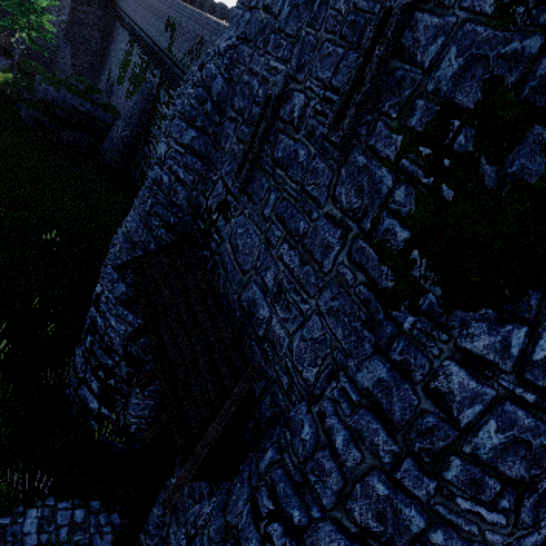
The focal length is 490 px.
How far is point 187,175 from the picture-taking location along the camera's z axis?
11.1m

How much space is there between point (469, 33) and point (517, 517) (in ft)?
15.4

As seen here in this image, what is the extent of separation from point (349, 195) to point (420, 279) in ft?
5.71

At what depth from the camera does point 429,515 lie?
15.0ft

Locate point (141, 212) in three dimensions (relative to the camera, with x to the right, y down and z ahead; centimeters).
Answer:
(-319, -147, 1206)

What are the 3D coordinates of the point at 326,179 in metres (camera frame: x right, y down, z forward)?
(0.74, -1.27, 6.82)

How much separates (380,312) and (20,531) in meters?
9.43

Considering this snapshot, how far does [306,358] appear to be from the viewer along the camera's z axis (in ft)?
21.3

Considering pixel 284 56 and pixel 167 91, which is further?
pixel 167 91

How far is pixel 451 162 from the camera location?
16.3ft

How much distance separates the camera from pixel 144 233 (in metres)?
11.8

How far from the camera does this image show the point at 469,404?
4297 mm

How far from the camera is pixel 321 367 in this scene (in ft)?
20.2

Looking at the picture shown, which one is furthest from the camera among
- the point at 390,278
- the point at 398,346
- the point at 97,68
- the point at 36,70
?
the point at 97,68

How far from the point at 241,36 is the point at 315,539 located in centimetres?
946

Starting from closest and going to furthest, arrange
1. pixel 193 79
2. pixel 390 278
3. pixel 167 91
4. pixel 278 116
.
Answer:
pixel 390 278 → pixel 278 116 → pixel 193 79 → pixel 167 91

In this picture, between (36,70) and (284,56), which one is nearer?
(284,56)

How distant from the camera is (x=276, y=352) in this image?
7128mm

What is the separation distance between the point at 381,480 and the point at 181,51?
2374 centimetres

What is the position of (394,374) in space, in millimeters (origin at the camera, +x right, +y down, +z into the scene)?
(1236, 1031, 4985)

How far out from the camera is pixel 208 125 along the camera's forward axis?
35.5 feet

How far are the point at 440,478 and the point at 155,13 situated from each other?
32865mm

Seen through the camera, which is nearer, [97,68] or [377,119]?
[377,119]
